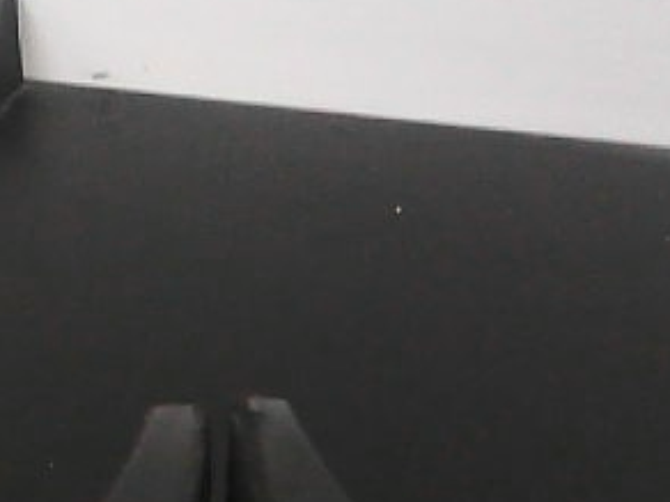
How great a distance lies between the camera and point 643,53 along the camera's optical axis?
0.778 meters

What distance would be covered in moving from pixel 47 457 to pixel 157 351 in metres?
0.089

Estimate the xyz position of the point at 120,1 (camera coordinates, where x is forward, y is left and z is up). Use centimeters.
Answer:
(78.2, 15.0, 17.6)

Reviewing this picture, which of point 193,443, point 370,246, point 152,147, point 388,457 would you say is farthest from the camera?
point 152,147

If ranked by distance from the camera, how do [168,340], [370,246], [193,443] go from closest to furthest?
[193,443], [168,340], [370,246]

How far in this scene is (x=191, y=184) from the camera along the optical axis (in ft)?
2.320

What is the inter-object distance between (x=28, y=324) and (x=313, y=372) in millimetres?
148

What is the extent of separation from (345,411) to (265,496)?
1.479 feet

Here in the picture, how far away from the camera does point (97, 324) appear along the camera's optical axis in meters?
0.581

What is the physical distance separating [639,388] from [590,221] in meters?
0.158

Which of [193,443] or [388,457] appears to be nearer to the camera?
[193,443]

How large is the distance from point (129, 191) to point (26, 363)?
17.4 cm

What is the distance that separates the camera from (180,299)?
0.605 m

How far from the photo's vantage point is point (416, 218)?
2.291 feet

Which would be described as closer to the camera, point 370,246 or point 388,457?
point 388,457

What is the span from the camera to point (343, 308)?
614 millimetres

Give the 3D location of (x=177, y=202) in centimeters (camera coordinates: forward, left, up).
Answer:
(68.7, 9.5, 2.9)

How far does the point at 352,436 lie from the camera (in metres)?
0.531

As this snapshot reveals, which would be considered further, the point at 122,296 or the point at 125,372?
the point at 122,296

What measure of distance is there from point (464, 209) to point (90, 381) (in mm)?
276

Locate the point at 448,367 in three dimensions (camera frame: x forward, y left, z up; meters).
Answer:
(0.581, -0.056, -0.058)

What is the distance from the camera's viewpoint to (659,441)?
55.1cm

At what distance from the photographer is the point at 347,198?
0.712m
